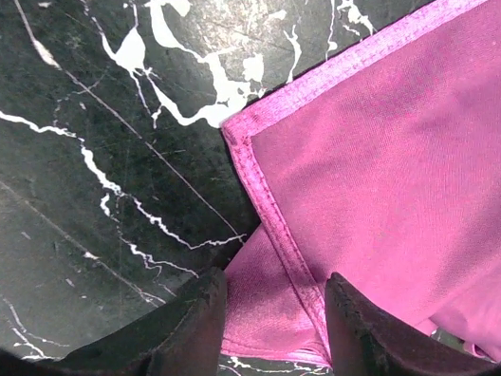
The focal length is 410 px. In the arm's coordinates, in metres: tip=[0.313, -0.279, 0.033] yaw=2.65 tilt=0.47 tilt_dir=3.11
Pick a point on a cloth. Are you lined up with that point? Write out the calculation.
Cloth: pixel (459, 161)
Spot straight below the gripper: (264, 261)
Error right in the image ~ 0.086 m
Error up in the image ~ 0.024 m
Image right, in the arm's axes = (cos(yaw), sin(yaw)) = (cos(2.65), sin(2.65)) = (-0.882, 0.472)
Image up, in the arm's axes = (-sin(yaw), cos(yaw)) = (-0.472, -0.882)
Move = error right * image right + error up * image up = 0.086 * (-0.882, 0.472) + 0.024 * (-0.472, -0.882) = (-0.087, 0.019) m
Goal = tip + move = (0.313, -0.279) + (-0.087, 0.019) = (0.226, -0.260) m
Length of the move = sqrt((-0.087)**2 + 0.019**2) = 0.089 m
Lined up (within 0.02 m)? 0.089 >= 0.02, so no
